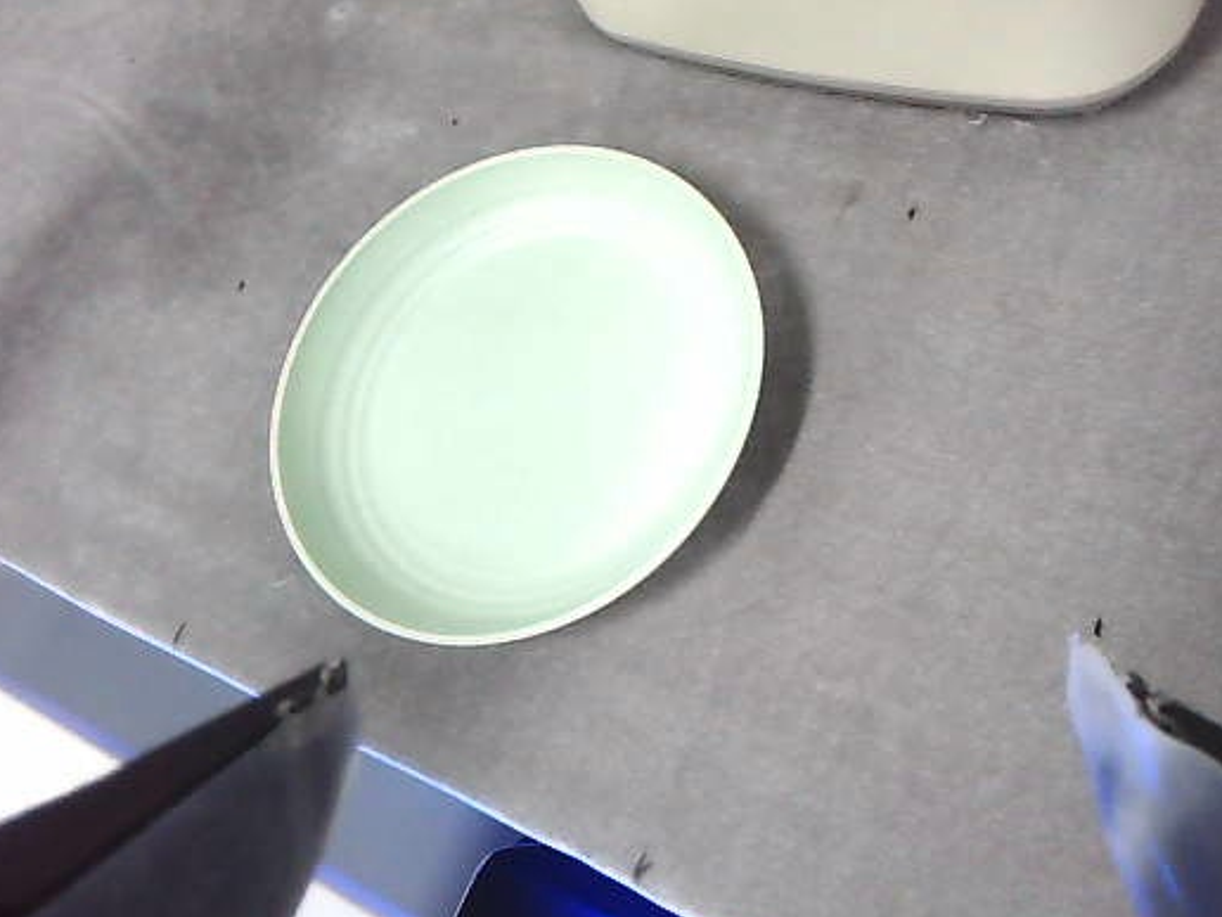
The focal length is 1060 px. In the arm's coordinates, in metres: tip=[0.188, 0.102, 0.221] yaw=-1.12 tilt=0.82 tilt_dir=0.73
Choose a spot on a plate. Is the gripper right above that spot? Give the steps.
Plate: at (522, 380)
Where the gripper would land: (907, 840)
Gap right in the image: about -0.135 m
Gap up in the image: about 0.168 m
Image right, in the arm's axes = (cos(yaw), sin(yaw)) = (cos(-1.12), sin(-1.12)) = (0.436, -0.900)
Image up, in the arm's axes = (-sin(yaw), cos(yaw)) = (0.900, 0.436)
Move = gap right * image right + gap up * image up = -0.135 * (0.436, -0.900) + 0.168 * (0.900, 0.436) = (0.092, 0.195) m
Goal = tip + move = (0.188, 0.102) + (0.092, 0.195) = (0.280, 0.297) m
Length of the move = sqrt(0.092^2 + 0.195^2) = 0.216 m
Lined up (within 0.02 m)? 0.216 >= 0.02, so no
